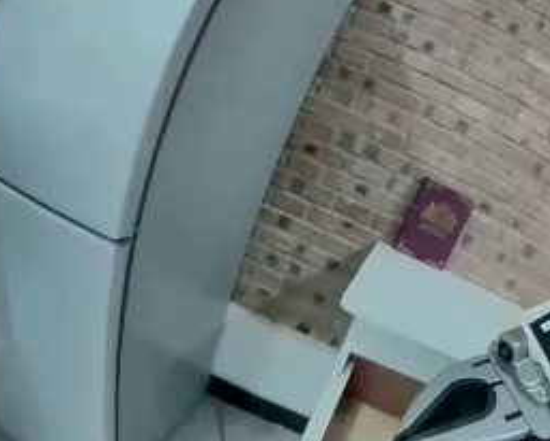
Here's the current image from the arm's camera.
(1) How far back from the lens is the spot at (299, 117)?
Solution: about 95.2 centimeters
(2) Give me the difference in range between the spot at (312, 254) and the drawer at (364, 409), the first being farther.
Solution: about 50.5 centimeters
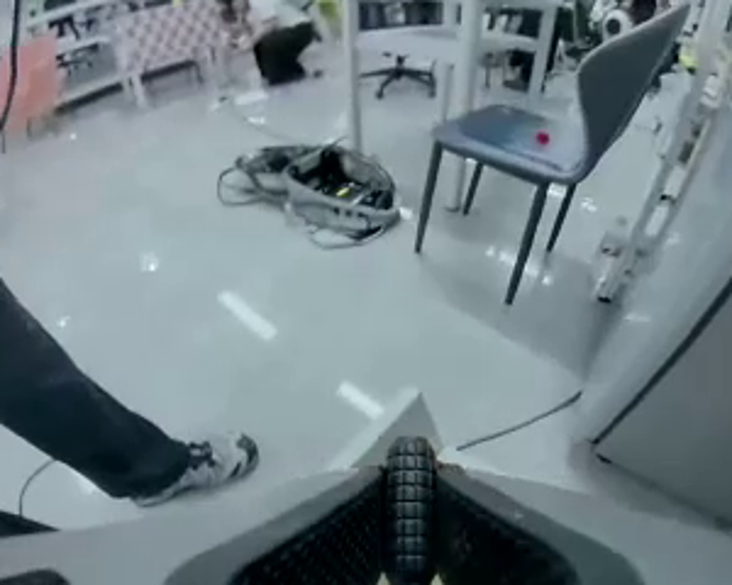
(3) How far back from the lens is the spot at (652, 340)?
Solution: about 42.6 centimeters
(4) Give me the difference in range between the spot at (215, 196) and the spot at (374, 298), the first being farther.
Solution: about 45.0 centimeters
